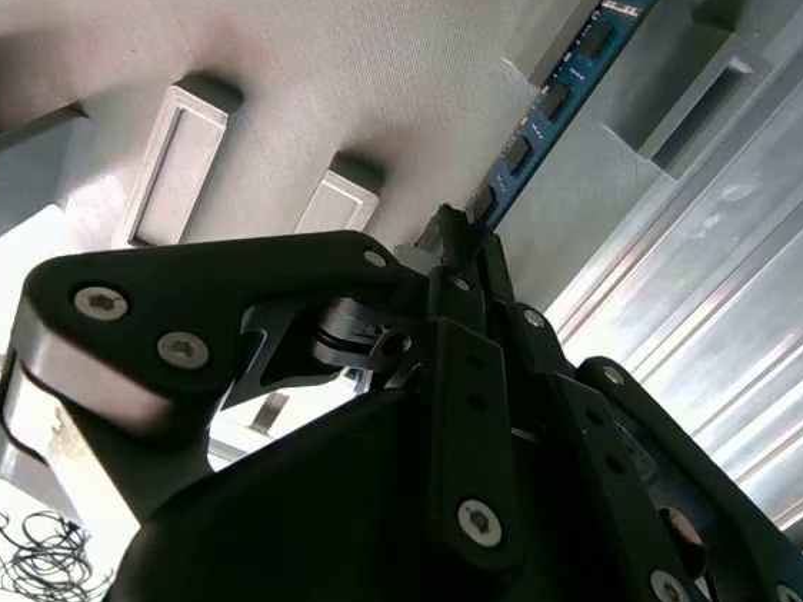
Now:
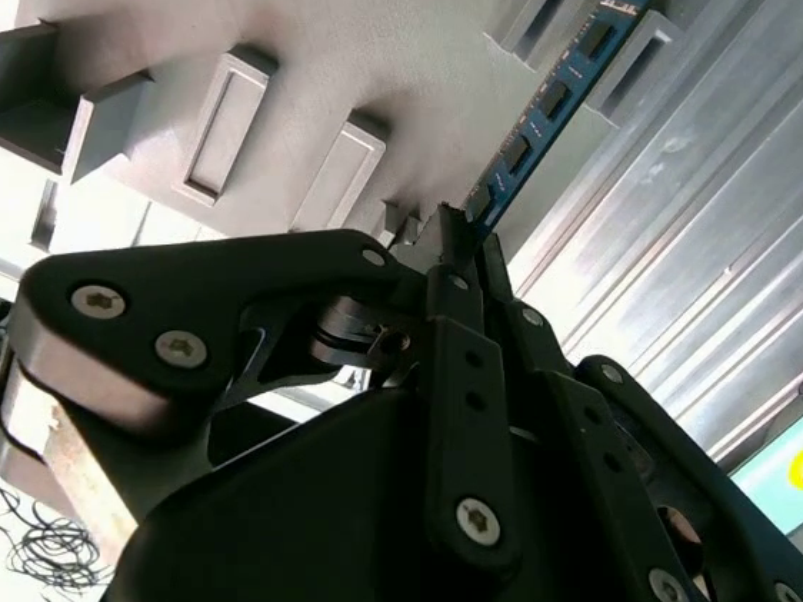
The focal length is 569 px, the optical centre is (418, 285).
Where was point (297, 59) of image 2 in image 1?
[267, 90]
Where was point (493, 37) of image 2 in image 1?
[516, 64]
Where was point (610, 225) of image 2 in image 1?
[653, 284]
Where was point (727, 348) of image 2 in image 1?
[784, 422]
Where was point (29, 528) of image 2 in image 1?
[17, 548]
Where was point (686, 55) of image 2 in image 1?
[757, 87]
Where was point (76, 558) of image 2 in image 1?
[68, 577]
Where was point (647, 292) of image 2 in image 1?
[694, 360]
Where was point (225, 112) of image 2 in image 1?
[175, 157]
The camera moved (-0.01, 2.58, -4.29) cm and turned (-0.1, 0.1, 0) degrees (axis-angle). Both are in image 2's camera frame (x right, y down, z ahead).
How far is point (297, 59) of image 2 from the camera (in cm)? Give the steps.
Same point in image 1: (267, 90)
Lens distortion: small
Without the rotation = (267, 90) rotated by (0.1, -0.1, 0) degrees = (266, 89)
Parallax in x = 266 - 297 = -31 px
Pixels from centre = 266 - 418 = -152 px
Depth = (focal length · move right - pixels from centre · move ahead) / parallax = (569 · (-0.01) - (-152) · (-4.29)) / (-31) = (-5.69 - 652.08) / (-31) = -657.77 / (-31) = 21.2 cm
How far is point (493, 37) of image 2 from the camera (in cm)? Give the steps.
Same point in image 1: (516, 64)
Lens distortion: small
Without the rotation = (516, 64) rotated by (0.1, -0.1, 0) degrees = (515, 63)
Parallax in y = 63 - 37 = 26 px
Pixels from centre = 63 - 285 = -222 px
Depth = (focal length · move down - pixels from centre · move ahead) / parallax = (569 · 2.58 - (-222) · (-4.29)) / 26 = (1468.02 - 952.38) / 26 = 515.64 / 26 = 19.8 cm
